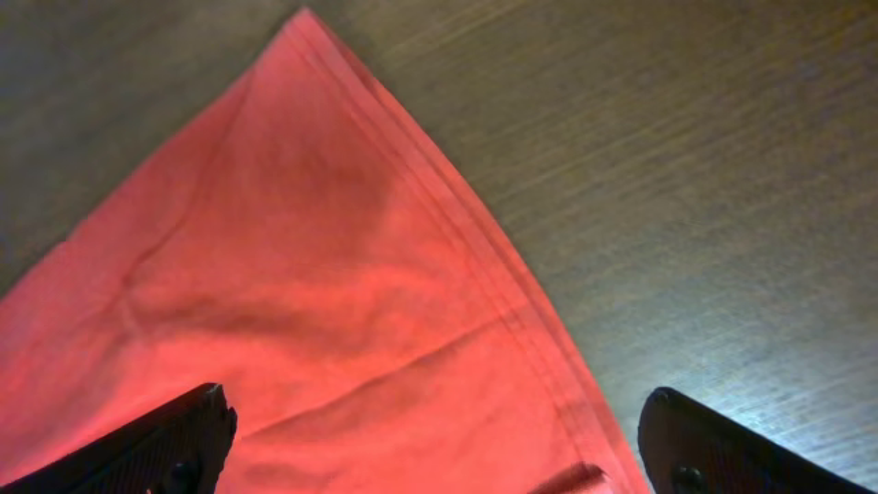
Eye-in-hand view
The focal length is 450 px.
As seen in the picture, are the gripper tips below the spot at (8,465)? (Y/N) N.
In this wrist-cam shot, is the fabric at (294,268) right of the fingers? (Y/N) N.
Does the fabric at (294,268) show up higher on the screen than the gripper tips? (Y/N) Y.
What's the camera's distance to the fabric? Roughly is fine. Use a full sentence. The estimated depth of the fabric from the camera is 21 cm.
